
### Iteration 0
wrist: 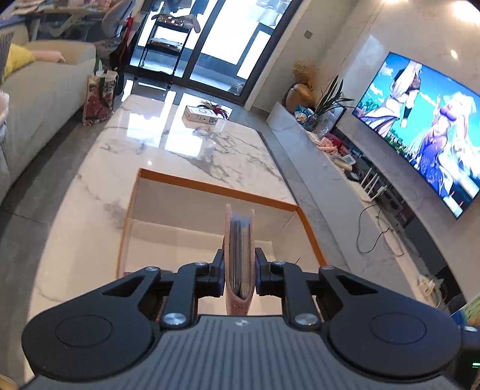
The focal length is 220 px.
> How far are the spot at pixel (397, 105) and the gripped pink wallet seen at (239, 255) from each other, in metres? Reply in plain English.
Best guess: 1.68m.
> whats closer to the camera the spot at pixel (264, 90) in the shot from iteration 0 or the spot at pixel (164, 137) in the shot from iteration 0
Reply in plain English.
The spot at pixel (164, 137) in the shot from iteration 0.
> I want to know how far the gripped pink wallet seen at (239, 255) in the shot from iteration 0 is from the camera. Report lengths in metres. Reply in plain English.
It's 0.12m away.

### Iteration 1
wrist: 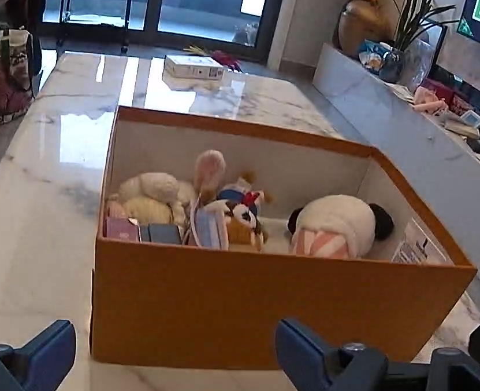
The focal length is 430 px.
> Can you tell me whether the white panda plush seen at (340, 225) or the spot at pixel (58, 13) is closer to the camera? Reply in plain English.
Pretty sure it's the white panda plush seen at (340, 225).
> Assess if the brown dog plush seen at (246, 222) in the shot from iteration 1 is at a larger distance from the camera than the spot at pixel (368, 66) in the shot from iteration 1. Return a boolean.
false
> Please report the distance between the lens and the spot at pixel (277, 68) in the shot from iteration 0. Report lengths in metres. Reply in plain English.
Looks like 2.39m.
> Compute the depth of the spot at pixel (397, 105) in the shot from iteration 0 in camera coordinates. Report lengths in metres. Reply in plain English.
It's roughly 1.18m from the lens.
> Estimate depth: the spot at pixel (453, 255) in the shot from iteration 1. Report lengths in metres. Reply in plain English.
That's 0.32m.
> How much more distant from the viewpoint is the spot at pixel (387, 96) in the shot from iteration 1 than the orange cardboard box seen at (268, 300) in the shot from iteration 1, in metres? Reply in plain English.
Looks like 1.70m.
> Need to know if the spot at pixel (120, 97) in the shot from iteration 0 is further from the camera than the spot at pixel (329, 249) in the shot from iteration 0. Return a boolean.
true
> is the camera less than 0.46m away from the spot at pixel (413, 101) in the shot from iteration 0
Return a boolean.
false
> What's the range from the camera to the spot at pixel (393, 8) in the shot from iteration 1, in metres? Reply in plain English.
The depth is 2.29m.
